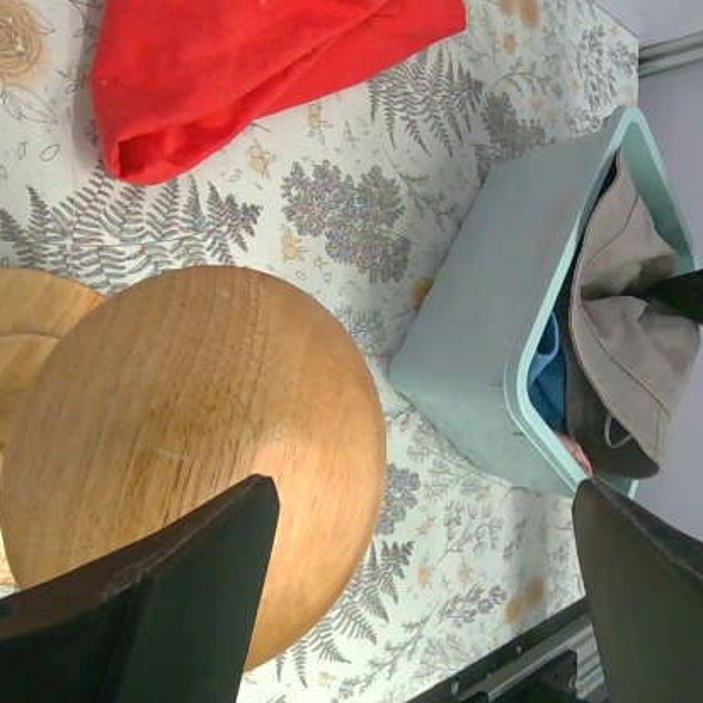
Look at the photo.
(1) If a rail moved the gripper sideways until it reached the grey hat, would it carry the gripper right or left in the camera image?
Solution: Right
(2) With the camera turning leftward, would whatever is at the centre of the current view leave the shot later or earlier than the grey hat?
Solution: Later
